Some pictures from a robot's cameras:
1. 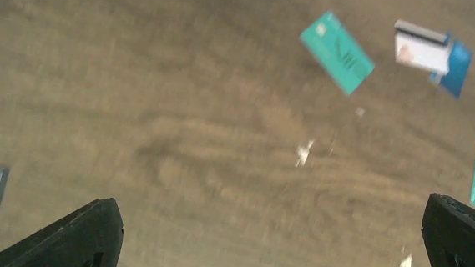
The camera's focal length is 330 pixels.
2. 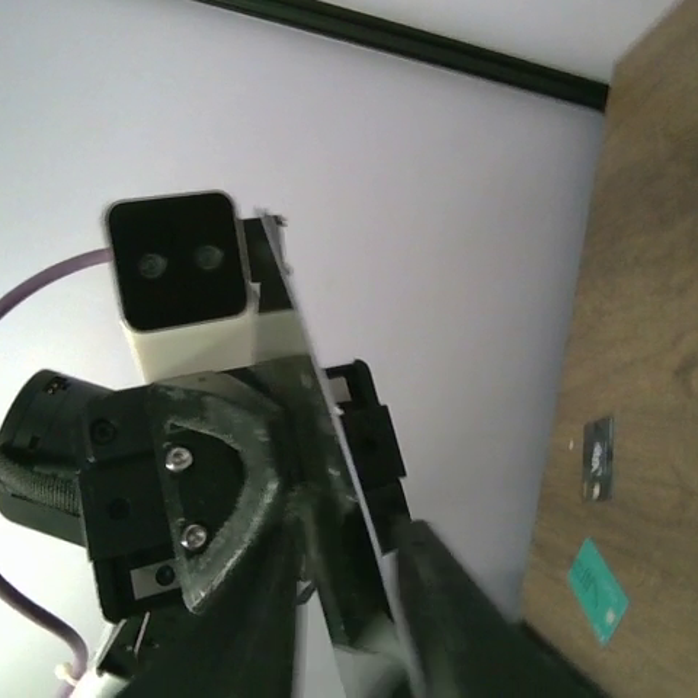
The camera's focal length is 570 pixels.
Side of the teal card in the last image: right.
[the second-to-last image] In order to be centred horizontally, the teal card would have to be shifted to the left.
